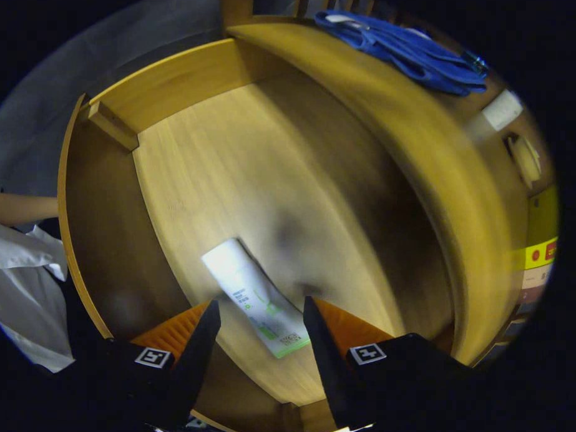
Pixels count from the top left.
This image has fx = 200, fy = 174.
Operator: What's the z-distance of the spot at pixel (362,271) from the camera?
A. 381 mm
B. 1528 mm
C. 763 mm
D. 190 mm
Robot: D. 190 mm
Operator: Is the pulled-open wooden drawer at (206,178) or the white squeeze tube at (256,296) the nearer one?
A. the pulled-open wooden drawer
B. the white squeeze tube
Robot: B. the white squeeze tube
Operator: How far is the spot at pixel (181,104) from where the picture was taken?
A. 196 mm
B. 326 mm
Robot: A. 196 mm
